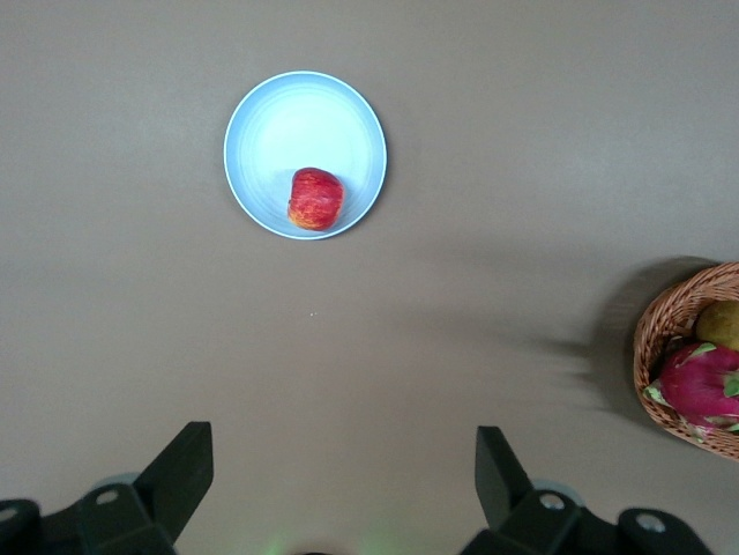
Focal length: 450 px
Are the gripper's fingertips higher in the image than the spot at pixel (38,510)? Yes
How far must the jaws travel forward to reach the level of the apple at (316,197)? About 35.2 centimetres
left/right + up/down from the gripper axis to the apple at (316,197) Left by 5.3 centimetres, then up by 12.8 centimetres
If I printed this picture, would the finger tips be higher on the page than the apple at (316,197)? No
